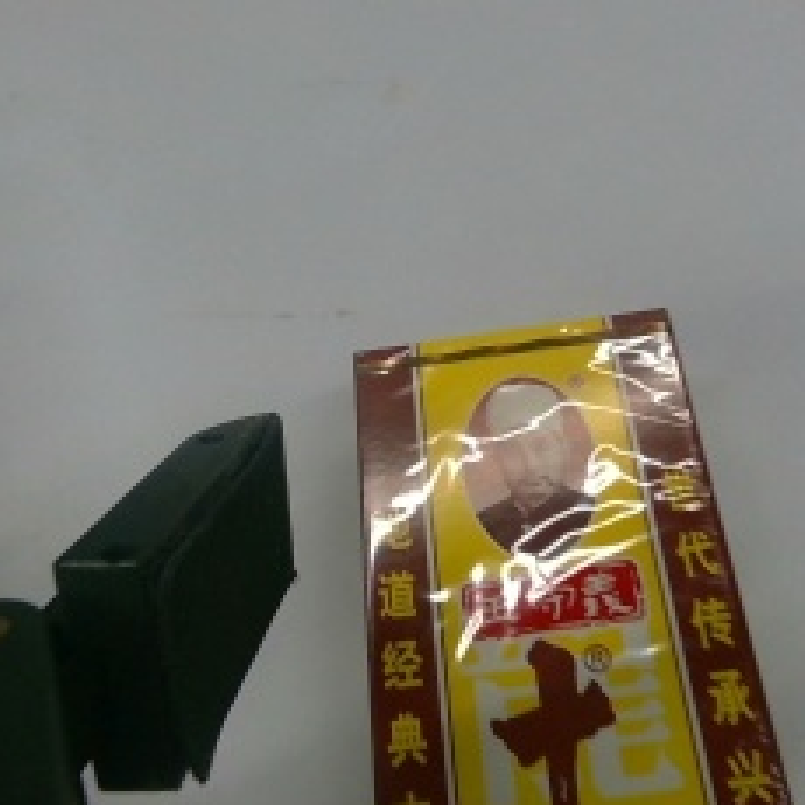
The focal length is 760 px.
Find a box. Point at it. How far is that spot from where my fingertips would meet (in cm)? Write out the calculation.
Where the fingertips would meet: at (548, 470), depth ≈ 11.4 cm
Box: at (572, 715), depth ≈ 11.3 cm
Ahead = object depth − fingertip depth = 11.3 − 11.4 = -0.1 cm
Right of the fingertips ≈ 0.4 cm
Down from the fingertips ≈ 3.6 cm
Straight-line distance = √(ahead² + right² + down²) = √((-0.1)² + 0.4² + 3.6²) = 3.6 cm
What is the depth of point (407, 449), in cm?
13.4
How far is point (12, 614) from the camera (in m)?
0.065
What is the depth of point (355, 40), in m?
0.216
